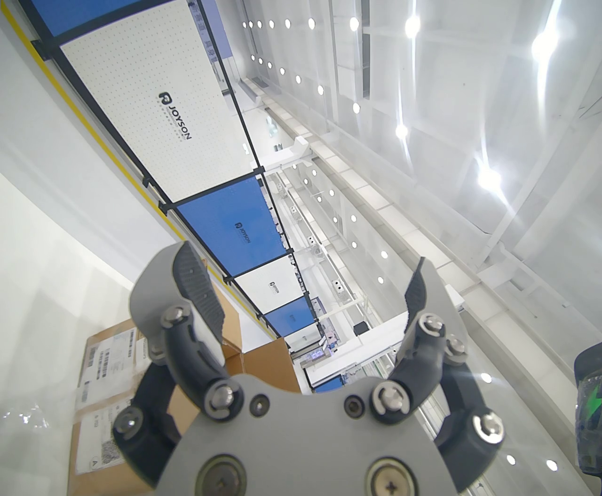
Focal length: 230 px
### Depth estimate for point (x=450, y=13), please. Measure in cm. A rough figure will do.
approx. 335 centimeters

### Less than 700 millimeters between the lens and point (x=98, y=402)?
yes

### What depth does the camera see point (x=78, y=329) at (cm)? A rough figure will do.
approx. 36 centimeters

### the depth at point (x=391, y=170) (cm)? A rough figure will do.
approx. 619 centimeters

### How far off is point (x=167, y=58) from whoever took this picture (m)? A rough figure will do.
approx. 1.61 meters

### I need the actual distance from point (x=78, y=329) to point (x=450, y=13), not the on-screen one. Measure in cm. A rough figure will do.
approx. 581 centimeters

